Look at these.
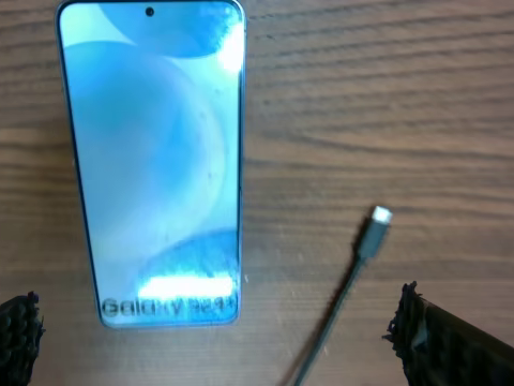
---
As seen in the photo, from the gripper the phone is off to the left.
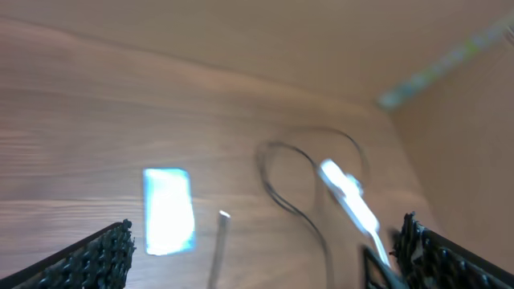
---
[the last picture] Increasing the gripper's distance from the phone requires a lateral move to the right.
